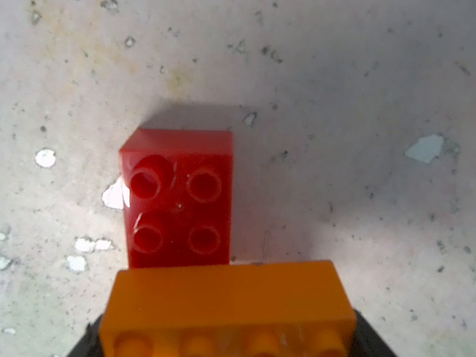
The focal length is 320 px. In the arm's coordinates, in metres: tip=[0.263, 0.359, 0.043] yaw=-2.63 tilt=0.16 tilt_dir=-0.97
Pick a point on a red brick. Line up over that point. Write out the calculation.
Red brick: pixel (179, 201)
Going straight down, the gripper lands at: (222, 322)
Offset right in the picture: about -0.013 m
Offset up in the picture: about 0.035 m
Picture right, in the arm's axes = (cos(yaw), sin(yaw)) = (cos(-2.63), sin(-2.63)) = (-0.872, -0.490)
Picture up, in the arm's axes = (-sin(yaw), cos(yaw)) = (0.490, -0.872)
Move = offset right * picture right + offset up * picture up = -0.013 * (-0.872, -0.490) + 0.035 * (0.490, -0.872) = (0.028, -0.024) m
Goal = tip + move = (0.263, 0.359) + (0.028, -0.024) = (0.291, 0.335) m
Length of the move = sqrt(0.028^2 + (-0.024)^2) = 0.037 m
Lined up before moving (within 0.02 m)? 0.037 >= 0.02, so no
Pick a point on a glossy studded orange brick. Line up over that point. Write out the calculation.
Glossy studded orange brick: pixel (229, 303)
Going straight down, the gripper lands at: (222, 322)
Offset right in the picture: about 0.002 m
Offset up in the picture: about 0.015 m
Picture right, in the arm's axes = (cos(yaw), sin(yaw)) = (cos(-2.63), sin(-2.63)) = (-0.872, -0.490)
Picture up, in the arm's axes = (-sin(yaw), cos(yaw)) = (0.490, -0.872)
Move = offset right * picture right + offset up * picture up = 0.002 * (-0.872, -0.490) + 0.015 * (0.490, -0.872) = (0.006, -0.014) m
Goal = tip + move = (0.263, 0.359) + (0.006, -0.014) = (0.269, 0.345) m
Length of the move = sqrt(0.006^2 + (-0.014)^2) = 0.015 m
Lined up before moving (within 0.02 m)? 0.015 < 0.02, so yes
